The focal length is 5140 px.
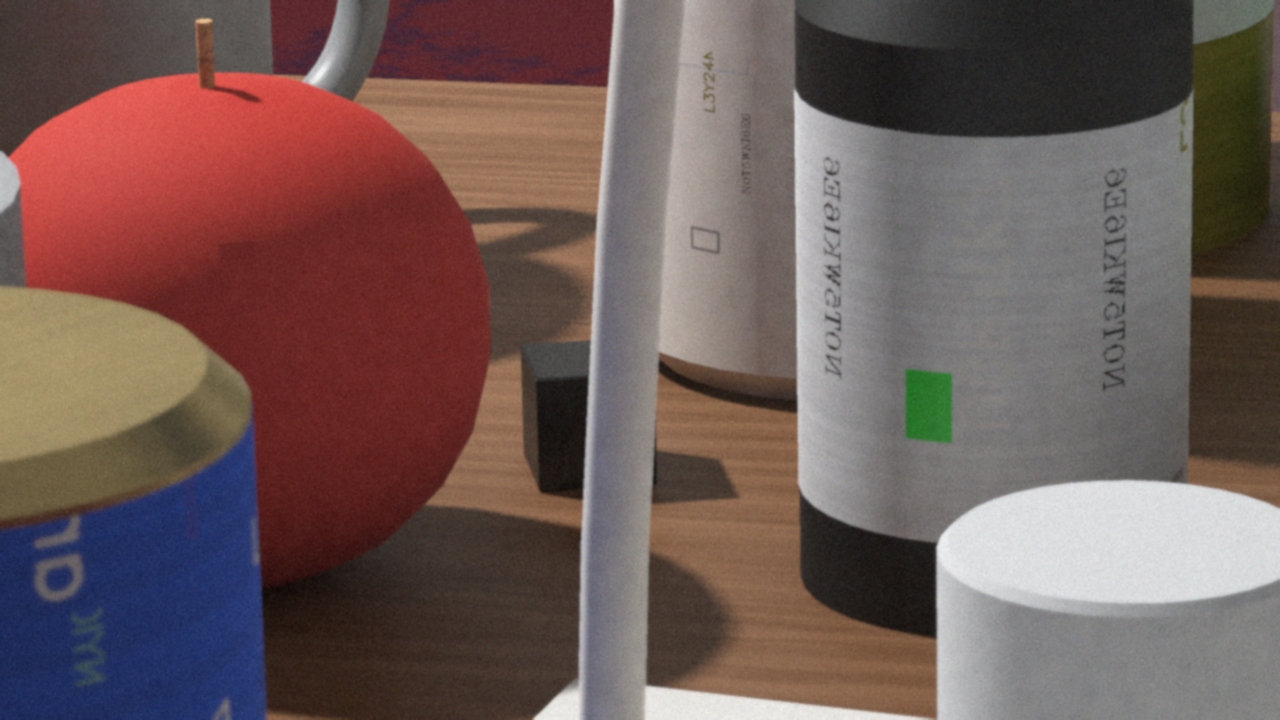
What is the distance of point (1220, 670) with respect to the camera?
0.646 m

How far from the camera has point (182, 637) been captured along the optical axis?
47.2 cm

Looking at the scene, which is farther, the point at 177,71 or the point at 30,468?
the point at 177,71

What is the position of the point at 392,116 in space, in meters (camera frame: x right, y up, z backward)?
(-0.051, 0.050, -1.054)

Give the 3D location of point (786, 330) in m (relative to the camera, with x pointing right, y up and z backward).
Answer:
(0.025, 0.005, -0.861)

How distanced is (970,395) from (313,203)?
0.329ft

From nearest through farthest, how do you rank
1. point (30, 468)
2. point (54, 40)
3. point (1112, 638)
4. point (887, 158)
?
1. point (30, 468)
2. point (1112, 638)
3. point (887, 158)
4. point (54, 40)

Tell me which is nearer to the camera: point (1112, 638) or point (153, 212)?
point (1112, 638)

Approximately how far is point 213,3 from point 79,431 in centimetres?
44.5

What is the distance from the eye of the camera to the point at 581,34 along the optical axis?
3866mm

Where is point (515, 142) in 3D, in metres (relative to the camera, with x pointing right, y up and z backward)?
(-0.025, 0.044, -1.033)

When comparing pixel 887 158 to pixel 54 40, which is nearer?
pixel 887 158

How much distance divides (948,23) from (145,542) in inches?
11.48

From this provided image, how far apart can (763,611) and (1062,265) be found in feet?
0.241

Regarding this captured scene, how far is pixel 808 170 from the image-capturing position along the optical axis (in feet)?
2.491

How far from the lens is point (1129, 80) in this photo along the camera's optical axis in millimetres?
741

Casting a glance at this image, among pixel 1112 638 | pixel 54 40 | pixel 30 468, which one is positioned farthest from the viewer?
pixel 54 40

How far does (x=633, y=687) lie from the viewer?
0.564 meters

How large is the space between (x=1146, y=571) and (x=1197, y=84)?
0.982ft

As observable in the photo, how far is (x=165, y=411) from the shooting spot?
0.472 meters

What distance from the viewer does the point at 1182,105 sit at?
754mm

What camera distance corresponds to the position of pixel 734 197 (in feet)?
2.815

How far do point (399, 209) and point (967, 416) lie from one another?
0.090m
